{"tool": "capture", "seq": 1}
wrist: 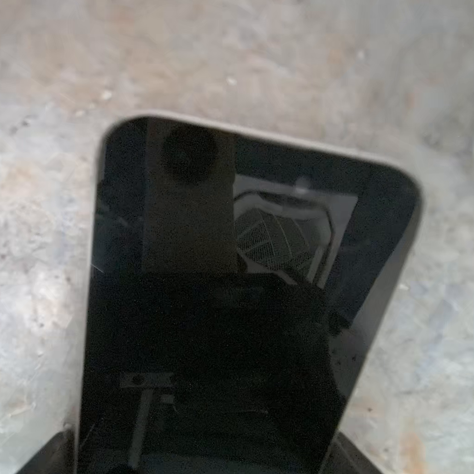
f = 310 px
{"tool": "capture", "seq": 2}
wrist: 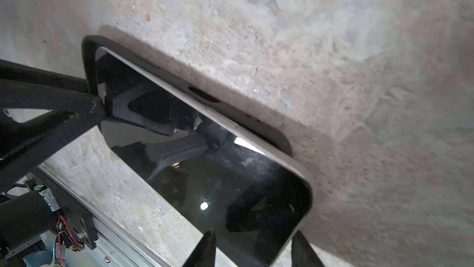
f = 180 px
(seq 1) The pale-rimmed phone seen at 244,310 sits 46 millimeters from the gripper's fingertips.
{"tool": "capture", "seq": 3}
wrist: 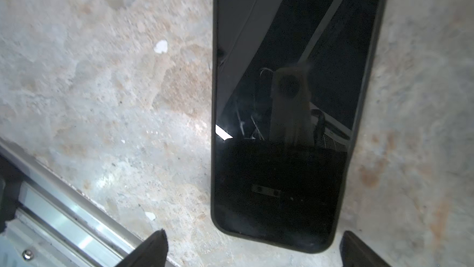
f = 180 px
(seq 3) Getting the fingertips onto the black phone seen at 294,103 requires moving 26 millimeters right, 59 millimeters up and 33 millimeters forward.
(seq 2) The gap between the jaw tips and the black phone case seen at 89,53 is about 142 millimeters.
